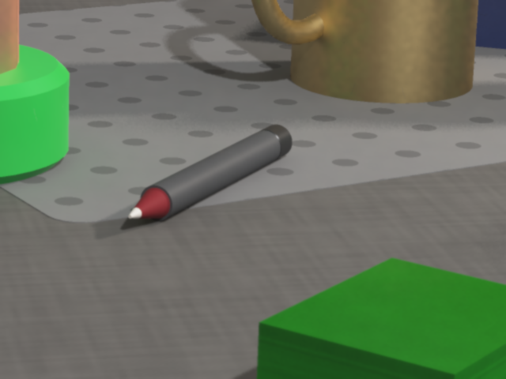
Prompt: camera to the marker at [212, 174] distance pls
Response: Approximately 0.709 m.

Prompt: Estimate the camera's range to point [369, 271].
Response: The depth is 0.554 m.

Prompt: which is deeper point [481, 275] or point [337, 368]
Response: It's point [481, 275].

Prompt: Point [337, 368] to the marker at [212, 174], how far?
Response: I get 0.214 m.

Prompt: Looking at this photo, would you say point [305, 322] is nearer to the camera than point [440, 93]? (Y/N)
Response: Y

